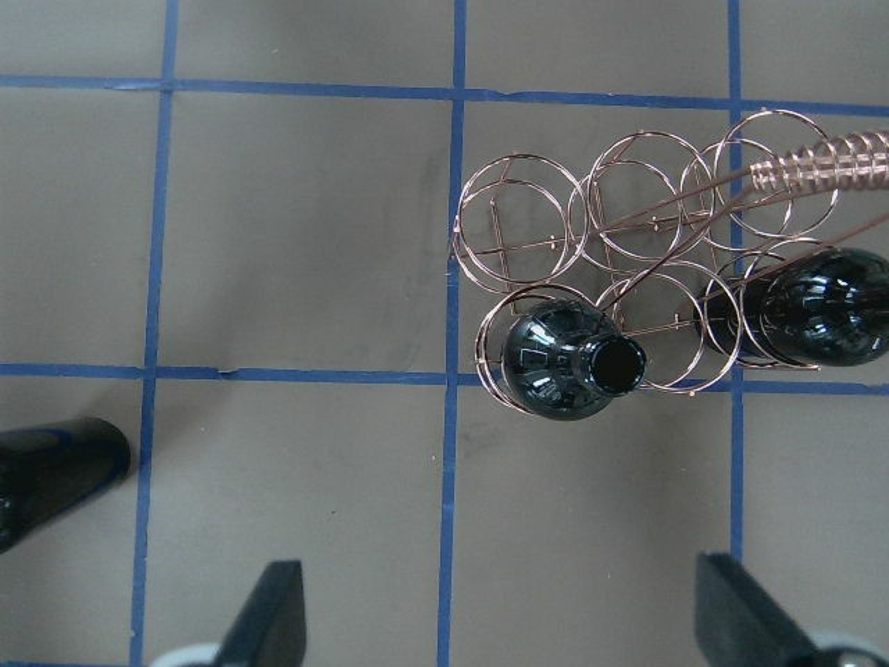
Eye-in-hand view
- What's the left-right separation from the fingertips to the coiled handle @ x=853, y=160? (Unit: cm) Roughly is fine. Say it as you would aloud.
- right by twelve centimetres
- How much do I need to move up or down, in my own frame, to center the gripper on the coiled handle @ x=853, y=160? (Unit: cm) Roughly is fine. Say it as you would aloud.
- up by eleven centimetres
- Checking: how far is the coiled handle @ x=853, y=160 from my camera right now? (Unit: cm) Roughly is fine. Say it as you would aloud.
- twenty-two centimetres
